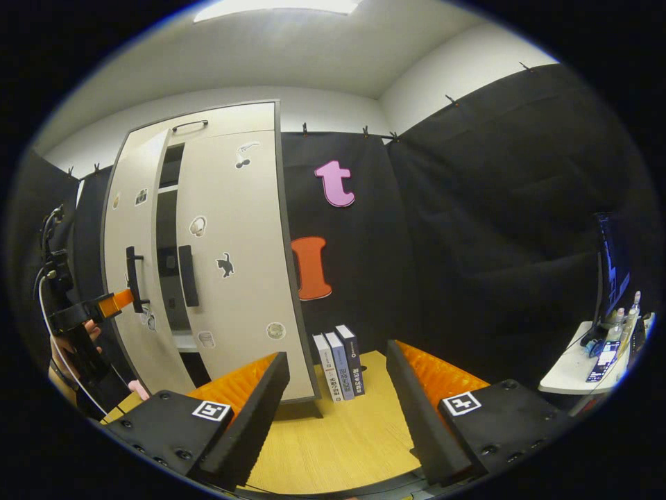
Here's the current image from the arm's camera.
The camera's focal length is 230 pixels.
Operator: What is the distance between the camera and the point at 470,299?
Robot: 85.1 cm
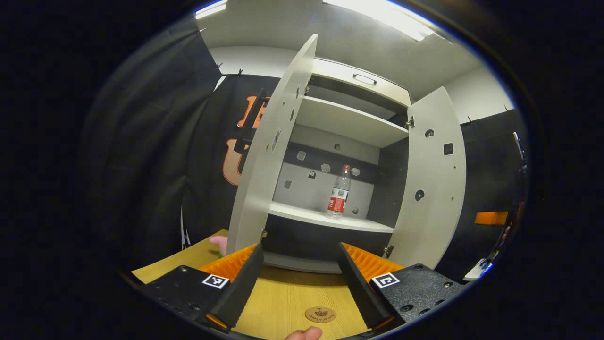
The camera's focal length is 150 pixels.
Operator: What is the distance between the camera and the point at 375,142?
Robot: 69.5 cm
